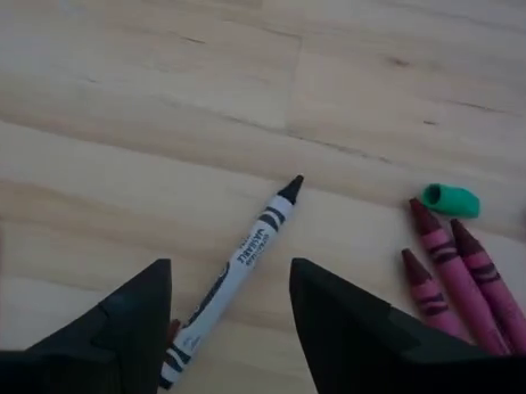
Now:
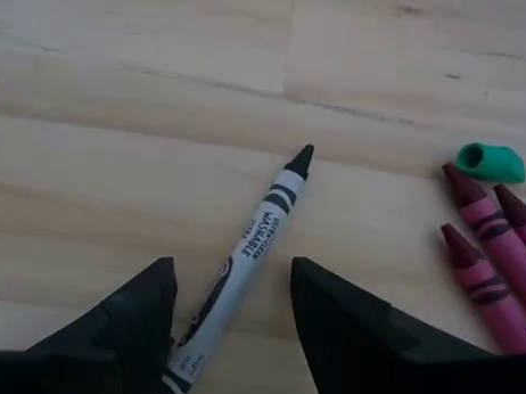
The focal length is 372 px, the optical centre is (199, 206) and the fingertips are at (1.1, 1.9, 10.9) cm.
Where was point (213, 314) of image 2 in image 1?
[211, 306]
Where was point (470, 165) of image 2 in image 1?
[431, 202]
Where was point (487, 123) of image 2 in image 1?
[455, 166]
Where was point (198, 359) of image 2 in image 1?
[197, 339]
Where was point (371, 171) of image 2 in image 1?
[350, 200]
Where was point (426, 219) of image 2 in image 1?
[390, 243]
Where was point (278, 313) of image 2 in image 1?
[267, 309]
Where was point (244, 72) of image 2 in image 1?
[254, 112]
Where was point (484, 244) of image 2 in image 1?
[436, 267]
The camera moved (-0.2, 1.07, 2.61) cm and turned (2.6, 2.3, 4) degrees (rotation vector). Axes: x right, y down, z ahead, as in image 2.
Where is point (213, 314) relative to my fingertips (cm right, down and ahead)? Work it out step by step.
Match in image 1: (211, 306)
Lens distortion: small
With the camera's turn undone = (211, 306) rotated by (-2.6, -2.3, -4) degrees = (204, 324)
Disparity in y = 324 - 314 = 10 px
Pixels from centre = 324 - 206 = 118 px
Depth = (focal length * move down - pixels from centre * move ahead) / disparity = (372 * 1.07 - 118 * 2.61) / 10 = (398.04 - 307.98) / 10 = 90.06 / 10 = 9.0 cm
Right of the camera = (x - centre x) * depth / focal length = (213 - 199) * 9.0 / 372 = 0.3 cm
Down from the camera = (y - centre y) * depth / focal length = (314 - 206) * 9.0 / 372 = 2.6 cm
From the fingertips = (right, down, depth) - fingertips = (0.3, 2.6, 9.0) - (1.1, 1.9, 10.9) = (-0.8, 0.7, -1.9) cm
Would closing now pinch that exact spot? yes
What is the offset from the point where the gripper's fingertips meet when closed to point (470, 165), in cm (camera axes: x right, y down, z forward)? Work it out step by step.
Match in image 1: (431, 202)
Lens distortion: small
With the camera's turn undone = (431, 202) rotated by (-2.6, -2.3, -4) degrees = (410, 203)
Disparity in x = 410 - 470 = -60 px
Pixels from centre = 410 - 199 = 211 px
Depth = (focal length * move right - pixels from centre * move ahead) / disparity = (372 * (-0.2) - 211 * 2.61) / (-60) = (-74.4 - 550.71) / (-60) = -625.11 / (-60) = 10.4 cm
Right of the camera = (x - centre x) * depth / focal length = (470 - 199) * 10.4 / 372 = 7.6 cm
Down from the camera = (y - centre y) * depth / focal length = (165 - 206) * 10.4 / 372 = -1.1 cm
From the fingertips = (right, down, depth) - fingertips = (7.6, -1.1, 10.4) - (1.1, 1.9, 10.9) = (6.5, -3.0, -0.5) cm
Would closing now pinch that exact spot? no
